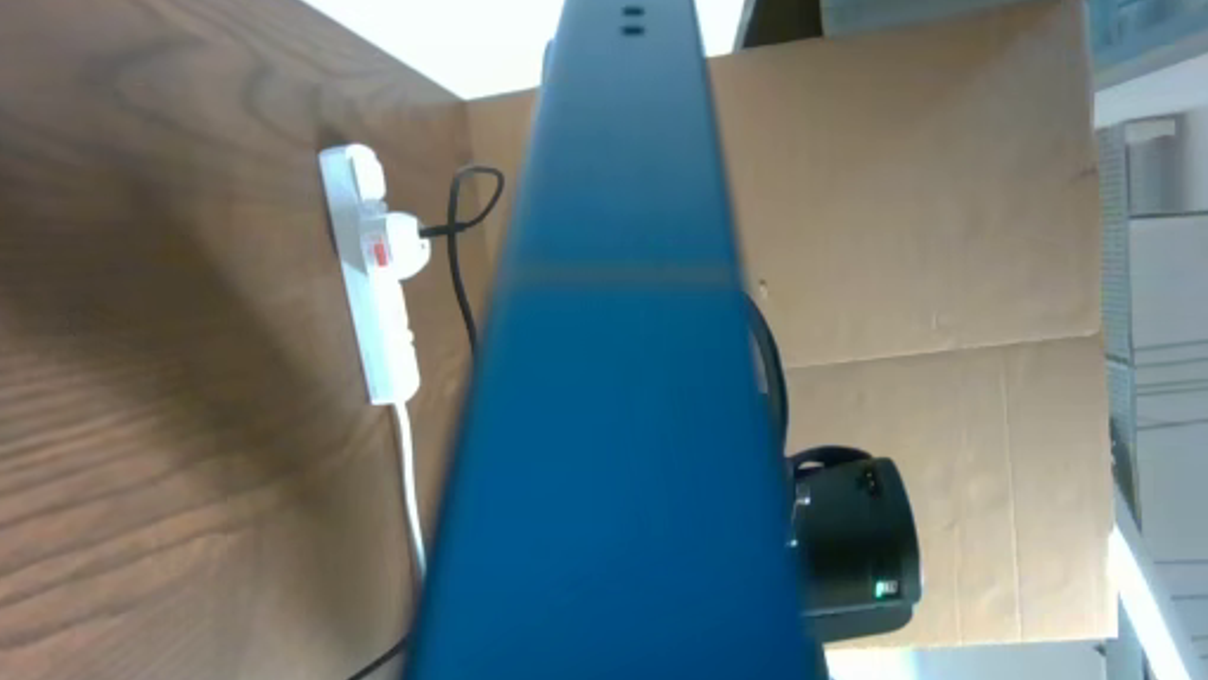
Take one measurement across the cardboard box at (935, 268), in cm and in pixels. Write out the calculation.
True size ≈ 78.9 cm
Edge pixels: (894, 32), (1000, 641)
Size in the image = √((1000 − 894)² + (641 − 32)²) = 618 px
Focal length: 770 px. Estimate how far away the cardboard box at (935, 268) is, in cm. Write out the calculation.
Distance = focal length × true size ÷ size in the image = 770 × 78.9 ÷ 618 = 98.3 cm
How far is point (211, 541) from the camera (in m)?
0.409
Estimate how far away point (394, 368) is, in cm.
62.2
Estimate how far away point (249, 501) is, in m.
0.447
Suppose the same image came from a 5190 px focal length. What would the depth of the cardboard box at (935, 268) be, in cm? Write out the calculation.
Distance = focal length × true size ÷ size in the image = 5190 × 78.9 ÷ 618 = 662.6 cm
